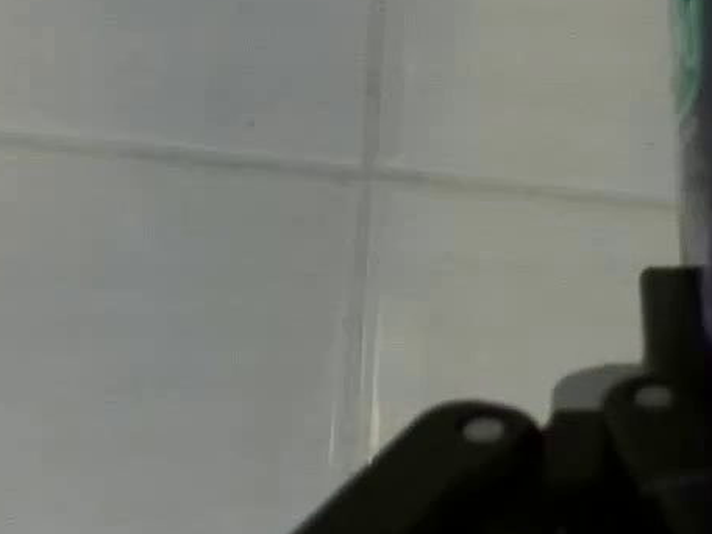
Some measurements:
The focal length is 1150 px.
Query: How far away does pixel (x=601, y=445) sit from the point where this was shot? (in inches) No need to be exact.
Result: 5 in
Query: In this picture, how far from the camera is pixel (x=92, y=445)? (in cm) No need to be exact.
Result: 28 cm
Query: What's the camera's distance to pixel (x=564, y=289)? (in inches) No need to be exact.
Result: 13 in
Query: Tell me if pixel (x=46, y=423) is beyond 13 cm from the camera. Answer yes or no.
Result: Yes
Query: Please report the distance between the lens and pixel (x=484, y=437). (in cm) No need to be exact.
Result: 12 cm
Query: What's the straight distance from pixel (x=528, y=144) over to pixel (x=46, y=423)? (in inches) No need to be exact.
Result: 5 in
